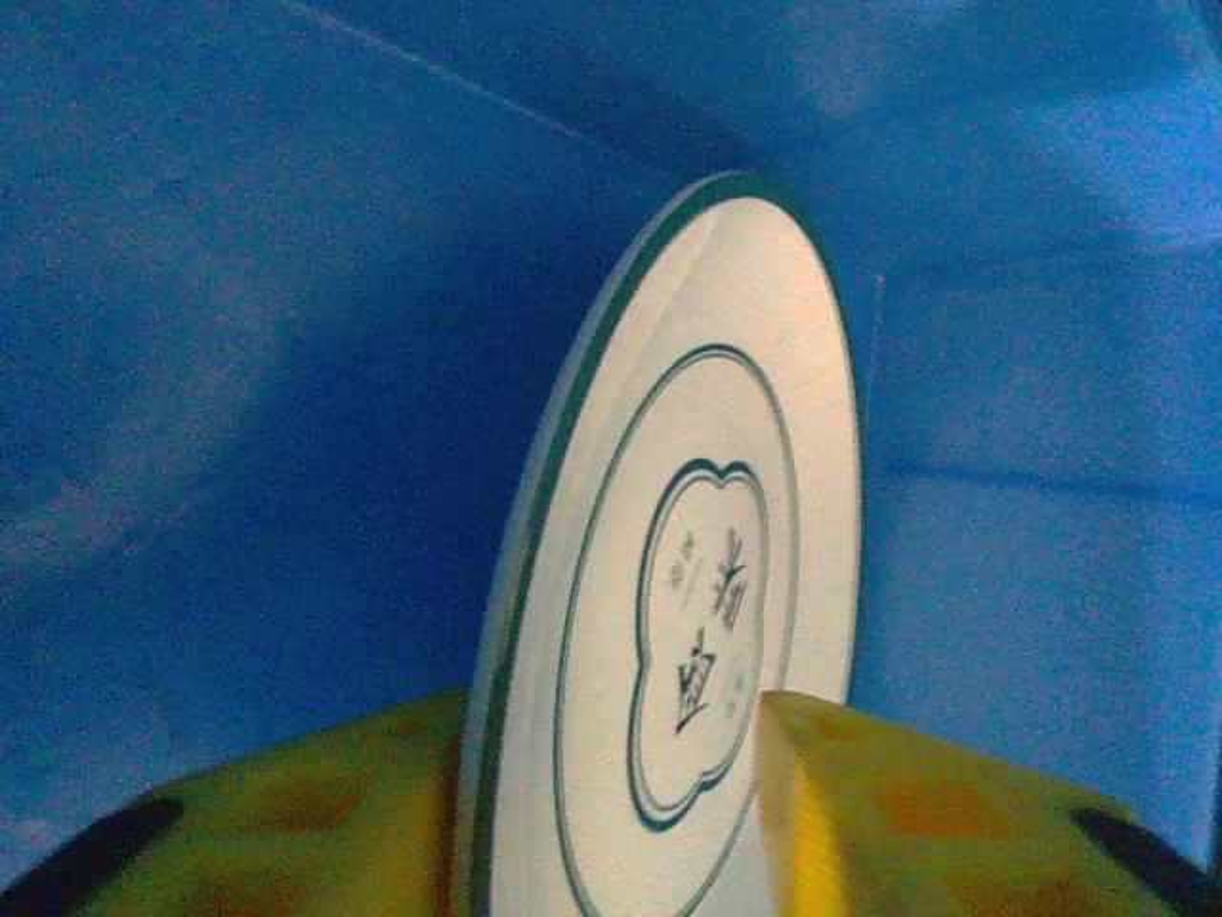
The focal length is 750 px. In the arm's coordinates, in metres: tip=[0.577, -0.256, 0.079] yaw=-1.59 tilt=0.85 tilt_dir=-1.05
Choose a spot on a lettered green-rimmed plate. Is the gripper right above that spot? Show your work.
Lettered green-rimmed plate: pixel (676, 574)
Spot straight below the gripper: (560, 703)
Offset right in the image ~ 0.032 m
Offset up in the image ~ 0.013 m
Image right, in the arm's axes = (cos(yaw), sin(yaw)) = (cos(-1.59), sin(-1.59)) = (-0.019, -1.000)
Image up, in the arm's axes = (-sin(yaw), cos(yaw)) = (1.000, -0.019)
Move = offset right * image right + offset up * image up = 0.032 * (-0.019, -1.000) + 0.013 * (1.000, -0.019) = (0.012, -0.032) m
Target = tip + move = (0.577, -0.256) + (0.012, -0.032) = (0.589, -0.288) m
Distance to move = sqrt(0.012**2 + (-0.032)**2) = 0.034 m
Lined up (within 0.02 m)? 0.034 >= 0.02, so no
